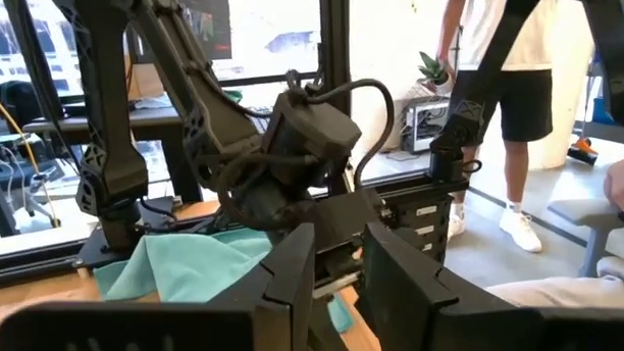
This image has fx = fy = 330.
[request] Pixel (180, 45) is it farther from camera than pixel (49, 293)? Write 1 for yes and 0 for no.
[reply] 0
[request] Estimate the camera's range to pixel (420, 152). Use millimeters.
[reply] 2932 mm
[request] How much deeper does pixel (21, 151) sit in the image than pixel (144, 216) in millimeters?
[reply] 1451 mm
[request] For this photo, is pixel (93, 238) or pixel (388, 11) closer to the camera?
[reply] pixel (93, 238)
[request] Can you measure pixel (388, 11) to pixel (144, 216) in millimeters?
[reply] 2627 mm
